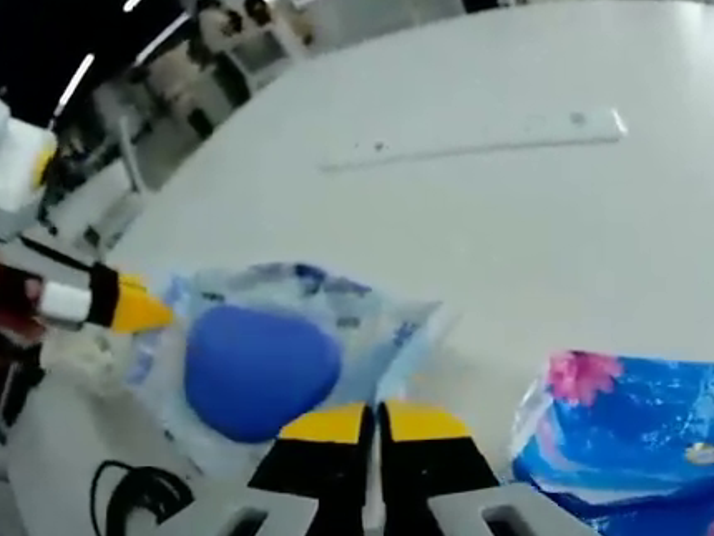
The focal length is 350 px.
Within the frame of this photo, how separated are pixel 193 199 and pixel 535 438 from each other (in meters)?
0.52

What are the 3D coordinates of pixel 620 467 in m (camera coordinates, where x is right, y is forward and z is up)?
(0.093, 0.084, -0.074)

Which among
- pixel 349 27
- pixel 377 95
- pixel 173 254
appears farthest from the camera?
pixel 349 27

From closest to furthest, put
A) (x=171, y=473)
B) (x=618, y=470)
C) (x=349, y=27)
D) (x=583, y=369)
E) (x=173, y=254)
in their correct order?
(x=618, y=470)
(x=583, y=369)
(x=171, y=473)
(x=173, y=254)
(x=349, y=27)

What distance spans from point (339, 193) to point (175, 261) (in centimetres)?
21.9

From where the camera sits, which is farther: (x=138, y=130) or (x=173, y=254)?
(x=138, y=130)

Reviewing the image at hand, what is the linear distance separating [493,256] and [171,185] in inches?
24.86

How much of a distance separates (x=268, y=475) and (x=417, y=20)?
98.5 centimetres

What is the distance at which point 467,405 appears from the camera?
0.500 ft

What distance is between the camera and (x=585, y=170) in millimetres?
208

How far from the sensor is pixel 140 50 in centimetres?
311.7

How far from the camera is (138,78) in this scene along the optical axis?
10.909 ft

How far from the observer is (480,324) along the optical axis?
0.580 ft

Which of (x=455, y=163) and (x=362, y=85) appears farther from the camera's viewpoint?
(x=362, y=85)

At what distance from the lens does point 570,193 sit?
0.666 ft

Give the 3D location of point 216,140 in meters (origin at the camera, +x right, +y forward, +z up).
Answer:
(-0.308, 0.689, 0.275)

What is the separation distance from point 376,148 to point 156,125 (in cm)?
454.9

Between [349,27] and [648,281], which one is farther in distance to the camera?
[349,27]

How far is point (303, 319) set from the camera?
0.589 ft

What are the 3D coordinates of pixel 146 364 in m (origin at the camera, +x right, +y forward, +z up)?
(-0.135, 0.193, -0.064)

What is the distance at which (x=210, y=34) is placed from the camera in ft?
8.25

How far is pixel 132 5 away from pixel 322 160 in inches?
182.17

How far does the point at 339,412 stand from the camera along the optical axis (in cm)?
10.0
